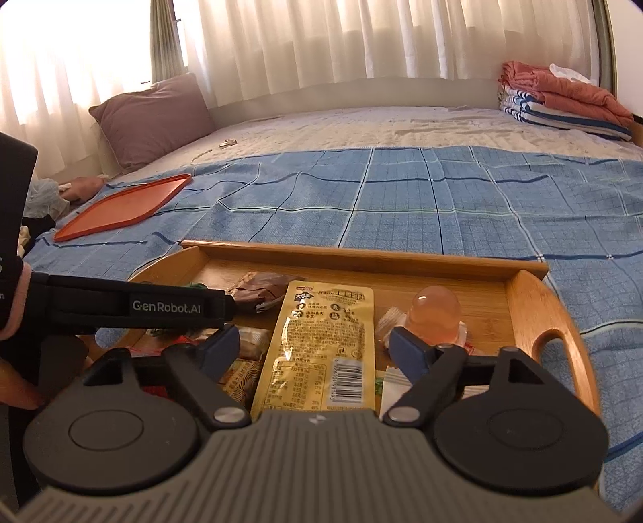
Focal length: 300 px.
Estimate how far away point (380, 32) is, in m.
1.043
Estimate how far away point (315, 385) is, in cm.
15.2
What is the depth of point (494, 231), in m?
0.292
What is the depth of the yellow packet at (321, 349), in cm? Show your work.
Real size ≈ 6.3 cm
Endpoints: (269, 349), (374, 349)
Size in the image = 374 − 269 = 105 px
Distance = focal length × real size / size in the image = 300 × 6.3 / 105 = 18.0 cm
